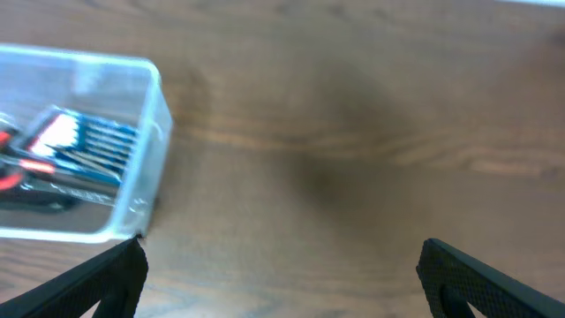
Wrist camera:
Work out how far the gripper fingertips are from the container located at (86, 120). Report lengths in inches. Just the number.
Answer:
14.6
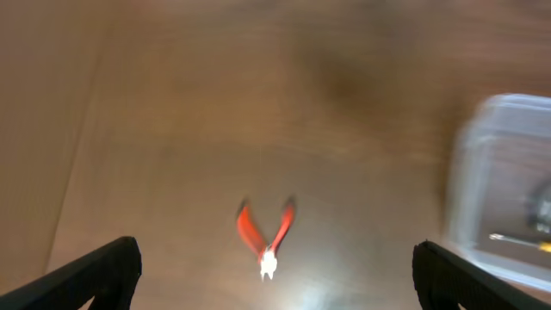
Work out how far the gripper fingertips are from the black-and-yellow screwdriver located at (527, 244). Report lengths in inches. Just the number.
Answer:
16.1
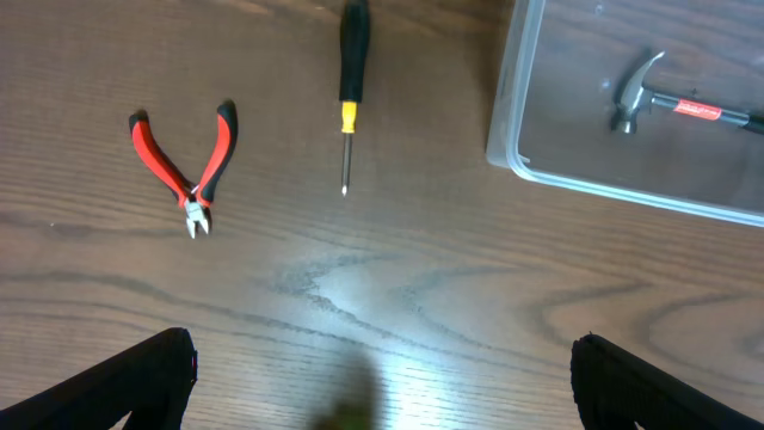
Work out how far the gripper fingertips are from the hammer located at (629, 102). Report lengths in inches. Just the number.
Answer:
12.8
